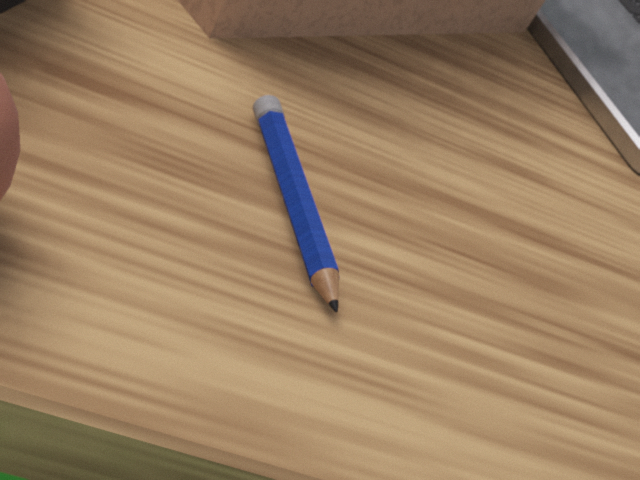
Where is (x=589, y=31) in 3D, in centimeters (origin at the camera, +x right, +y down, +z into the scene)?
(14.0, -10.8, 44.4)

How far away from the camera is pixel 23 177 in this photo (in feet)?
0.711

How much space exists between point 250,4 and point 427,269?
0.379 ft

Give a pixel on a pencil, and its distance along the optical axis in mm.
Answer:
(298, 200), 245 mm

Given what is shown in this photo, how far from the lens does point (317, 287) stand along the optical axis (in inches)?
9.01

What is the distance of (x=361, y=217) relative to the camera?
0.266 meters

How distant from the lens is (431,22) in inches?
14.93

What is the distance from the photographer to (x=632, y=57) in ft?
1.456

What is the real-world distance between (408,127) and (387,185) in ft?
0.138

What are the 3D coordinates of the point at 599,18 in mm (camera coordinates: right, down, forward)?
(152, -120, 466)

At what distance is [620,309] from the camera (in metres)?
0.293

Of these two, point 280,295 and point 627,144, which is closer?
point 280,295

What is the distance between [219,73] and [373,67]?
76mm

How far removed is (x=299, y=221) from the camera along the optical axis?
0.241 m

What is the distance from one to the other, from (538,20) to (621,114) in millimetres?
77

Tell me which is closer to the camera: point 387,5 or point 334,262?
point 334,262

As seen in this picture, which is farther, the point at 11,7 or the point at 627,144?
the point at 627,144

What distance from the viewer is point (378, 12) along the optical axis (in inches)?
13.79
